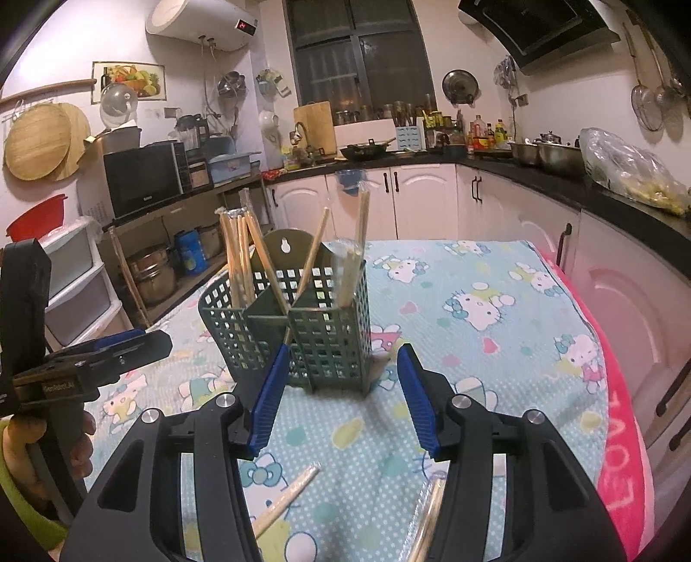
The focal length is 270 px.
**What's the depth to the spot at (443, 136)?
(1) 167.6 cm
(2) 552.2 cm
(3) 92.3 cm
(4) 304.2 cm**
(1)

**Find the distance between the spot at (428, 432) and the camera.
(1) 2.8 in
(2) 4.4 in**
(1)

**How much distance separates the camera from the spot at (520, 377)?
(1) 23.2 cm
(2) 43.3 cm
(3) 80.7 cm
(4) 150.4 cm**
(1)

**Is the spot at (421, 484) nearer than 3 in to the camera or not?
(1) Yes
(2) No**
(2)

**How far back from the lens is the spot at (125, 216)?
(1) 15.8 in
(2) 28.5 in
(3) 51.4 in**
(2)

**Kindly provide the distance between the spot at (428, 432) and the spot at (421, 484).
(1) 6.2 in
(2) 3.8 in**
(1)

